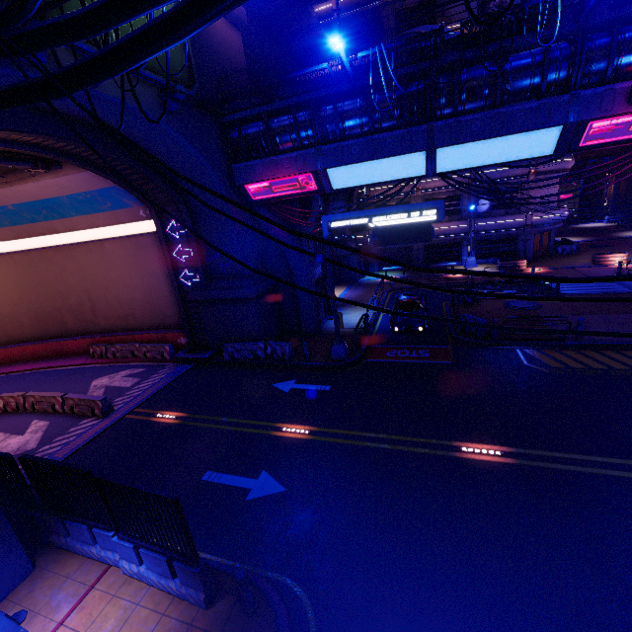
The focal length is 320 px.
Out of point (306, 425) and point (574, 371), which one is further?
point (574, 371)

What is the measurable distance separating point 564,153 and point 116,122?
59.5 feet

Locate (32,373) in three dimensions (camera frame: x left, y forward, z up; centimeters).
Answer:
(1885, 2098, -384)

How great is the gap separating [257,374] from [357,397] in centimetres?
583

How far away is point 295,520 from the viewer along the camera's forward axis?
8.38 meters

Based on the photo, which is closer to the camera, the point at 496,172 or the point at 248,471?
the point at 248,471

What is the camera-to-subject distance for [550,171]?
2867 centimetres

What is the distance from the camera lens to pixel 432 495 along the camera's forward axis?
8.58 meters

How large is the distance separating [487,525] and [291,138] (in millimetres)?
16664

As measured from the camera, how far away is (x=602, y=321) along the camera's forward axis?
16.8m

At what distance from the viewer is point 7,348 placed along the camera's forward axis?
2272 centimetres

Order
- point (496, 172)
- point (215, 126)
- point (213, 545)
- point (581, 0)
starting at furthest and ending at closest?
point (496, 172), point (215, 126), point (581, 0), point (213, 545)

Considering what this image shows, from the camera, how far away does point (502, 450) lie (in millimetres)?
9586

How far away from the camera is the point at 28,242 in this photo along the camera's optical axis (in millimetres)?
21328

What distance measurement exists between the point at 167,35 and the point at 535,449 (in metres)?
12.2

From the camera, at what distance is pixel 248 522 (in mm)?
8516

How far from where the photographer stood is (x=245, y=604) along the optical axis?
620 centimetres

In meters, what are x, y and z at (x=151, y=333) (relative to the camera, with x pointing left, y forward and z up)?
(11.17, 21.47, -1.17)

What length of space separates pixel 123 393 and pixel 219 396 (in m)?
5.73

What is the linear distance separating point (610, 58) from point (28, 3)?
16.6 meters

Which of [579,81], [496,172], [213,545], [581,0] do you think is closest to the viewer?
[213,545]

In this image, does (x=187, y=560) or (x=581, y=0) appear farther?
(x=581, y=0)

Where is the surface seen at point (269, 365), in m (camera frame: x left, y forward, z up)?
(2.58, 17.41, -2.75)
